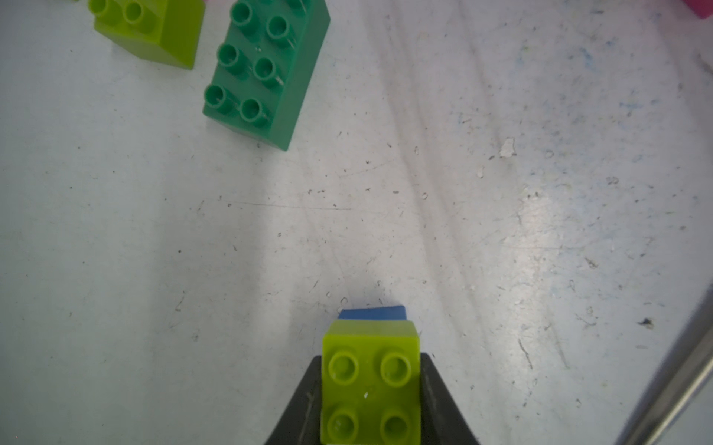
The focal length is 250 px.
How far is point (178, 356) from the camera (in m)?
0.119
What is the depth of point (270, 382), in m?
0.117
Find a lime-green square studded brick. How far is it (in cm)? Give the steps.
Location: (370, 351)
Edge pixels: (322, 381), (419, 383)
Apparent size = √((419 − 322)² + (383 − 381)²) = 97 px
Actual size ≈ 2.9 cm
Distance from the camera = focal length × actual size / apparent size = 250 × 2.9 / 97 = 7.5 cm
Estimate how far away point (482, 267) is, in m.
0.111
